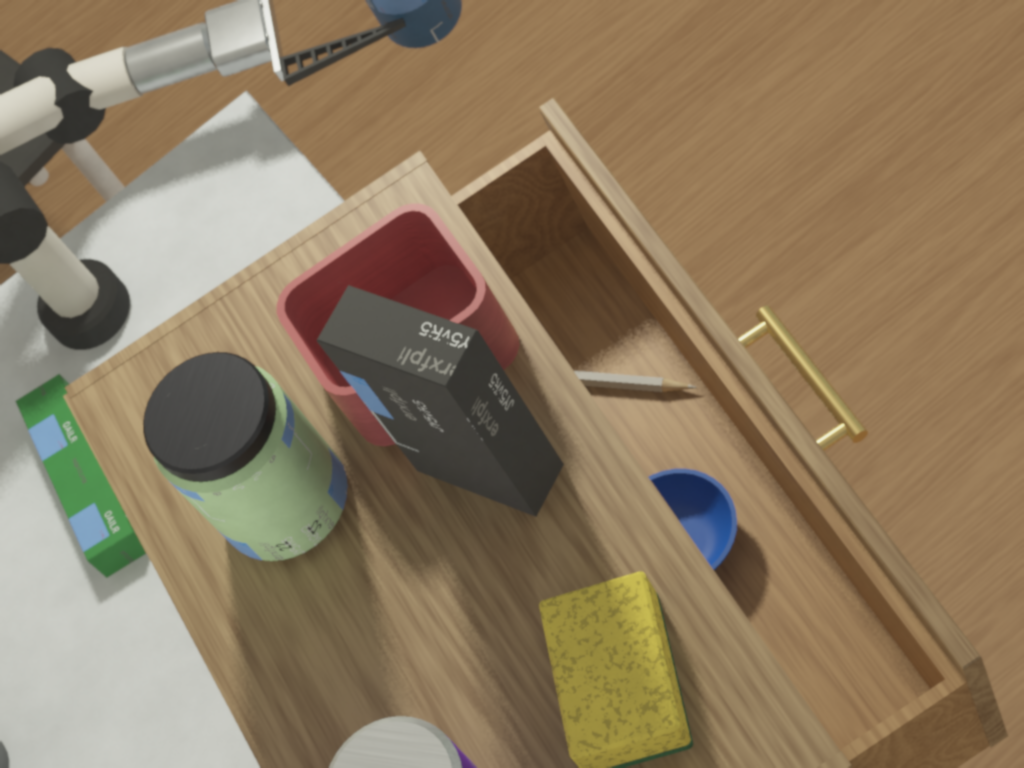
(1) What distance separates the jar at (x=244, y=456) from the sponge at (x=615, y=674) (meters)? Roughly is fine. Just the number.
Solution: 0.2
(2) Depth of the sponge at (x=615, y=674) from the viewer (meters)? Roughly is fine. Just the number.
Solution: 1.2
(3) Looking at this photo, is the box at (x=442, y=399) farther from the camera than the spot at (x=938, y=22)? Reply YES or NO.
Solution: NO
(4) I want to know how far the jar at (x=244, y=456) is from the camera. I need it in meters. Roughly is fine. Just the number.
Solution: 1.3
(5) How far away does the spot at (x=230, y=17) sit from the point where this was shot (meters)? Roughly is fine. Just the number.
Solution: 2.0
